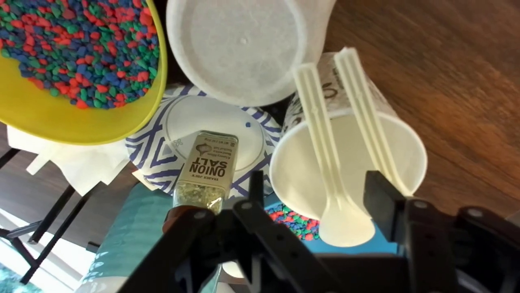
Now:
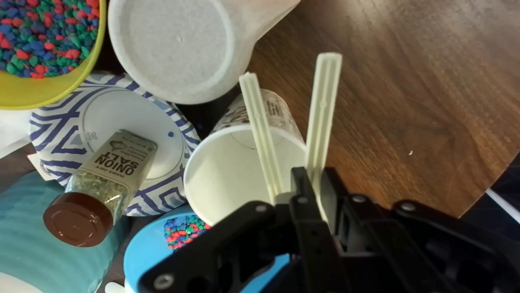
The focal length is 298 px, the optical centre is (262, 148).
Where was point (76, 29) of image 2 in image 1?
[139, 51]
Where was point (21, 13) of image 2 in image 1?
[89, 49]
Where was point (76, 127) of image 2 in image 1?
[163, 138]
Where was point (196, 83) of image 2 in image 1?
[272, 81]
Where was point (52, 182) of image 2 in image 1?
[157, 191]
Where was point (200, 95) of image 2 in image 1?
[279, 93]
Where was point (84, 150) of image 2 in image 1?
[175, 157]
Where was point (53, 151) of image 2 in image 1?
[151, 165]
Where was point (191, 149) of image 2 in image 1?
[272, 138]
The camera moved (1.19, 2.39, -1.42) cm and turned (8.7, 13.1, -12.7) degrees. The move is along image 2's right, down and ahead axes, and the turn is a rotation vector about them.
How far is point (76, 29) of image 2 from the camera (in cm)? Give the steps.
Match in image 1: (139, 51)
Lens distortion: small
Without the rotation = (139, 51) rotated by (-8.7, -13.1, 12.7) degrees = (81, 56)
Disparity in y = 56 - 29 = 27 px
Pixels from centre = 56 - 148 = -92 px
Depth = (focal length · move down - pixels from centre · move ahead) / disparity = (298 · 2.39 - (-92) · (-1.42)) / 27 = (712.22 - 130.64) / 27 = 581.58 / 27 = 21.5 cm
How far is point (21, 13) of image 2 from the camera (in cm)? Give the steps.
Match in image 1: (89, 49)
Lens distortion: small
Without the rotation = (89, 49) rotated by (-8.7, -13.1, 12.7) degrees = (22, 38)
Disparity in y = 38 - 13 = 25 px
Pixels from centre = 38 - 148 = -110 px
Depth = (focal length · move down - pixels from centre · move ahead) / disparity = (298 · 2.39 - (-110) · (-1.42)) / 25 = (712.22 - 156.2) / 25 = 556.02 / 25 = 22.2 cm
